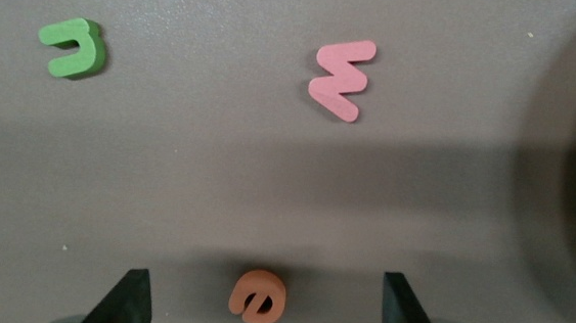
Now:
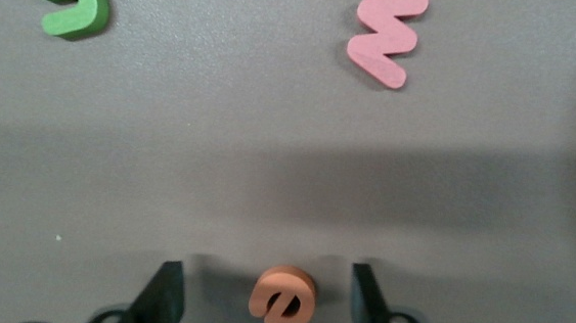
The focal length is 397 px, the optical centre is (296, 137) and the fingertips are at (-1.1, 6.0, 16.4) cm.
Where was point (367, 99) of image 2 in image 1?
[327, 130]
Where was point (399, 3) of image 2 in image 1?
[351, 51]
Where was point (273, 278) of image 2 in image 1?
[249, 281]
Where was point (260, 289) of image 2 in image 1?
[238, 290]
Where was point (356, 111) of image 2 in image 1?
[318, 140]
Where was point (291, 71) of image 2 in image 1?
[262, 105]
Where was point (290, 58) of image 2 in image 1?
[261, 95]
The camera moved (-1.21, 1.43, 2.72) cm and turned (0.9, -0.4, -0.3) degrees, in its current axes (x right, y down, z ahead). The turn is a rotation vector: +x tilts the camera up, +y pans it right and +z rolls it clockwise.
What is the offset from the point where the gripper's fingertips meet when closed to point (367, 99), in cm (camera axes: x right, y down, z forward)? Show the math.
Match in image 1: (327, 130)
Lens distortion: small
With the camera's turn undone = (327, 130) rotated by (-0.9, 0.4, 0.3) degrees = (330, 136)
Parallax in x = 330 - 367 = -37 px
Pixels from centre = 330 - 296 = 34 px
Depth = (focal length * move right - pixels from centre * move ahead) / parallax = (397 * (-1.21) - 34 * 2.72) / (-37) = (-480.37 - 92.48) / (-37) = -572.85 / (-37) = 15.5 cm
Right of the camera = (x - centre x) * depth / focal length = (367 - 296) * 15.5 / 397 = 2.8 cm
Down from the camera = (y - centre y) * depth / focal length = (99 - 137) * 15.5 / 397 = -1.5 cm
From the fingertips = (right, down, depth) - fingertips = (2.8, -1.5, 15.5) - (-1.1, 6.0, 16.4) = (3.9, -7.5, -0.9) cm
Between the fingers? no
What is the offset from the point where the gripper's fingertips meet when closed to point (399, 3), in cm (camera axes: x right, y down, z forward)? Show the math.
Match in image 1: (351, 51)
Lens distortion: small
With the camera's turn undone = (351, 51) rotated by (-0.9, 0.4, 0.3) degrees = (354, 58)
Parallax in y = 58 - 3 = 55 px
Pixels from centre = 58 - 137 = -79 px
Depth = (focal length * move down - pixels from centre * move ahead) / parallax = (397 * 1.43 - (-79) * 2.72) / 55 = (567.71 - (-214.88)) / 55 = 782.59 / 55 = 14.2 cm
Right of the camera = (x - centre x) * depth / focal length = (399 - 296) * 14.2 / 397 = 3.7 cm
Down from the camera = (y - centre y) * depth / focal length = (3 - 137) * 14.2 / 397 = -4.8 cm
From the fingertips = (right, down, depth) - fingertips = (3.7, -4.8, 14.2) - (-1.1, 6.0, 16.4) = (4.8, -10.8, -2.2) cm
Between the fingers? no
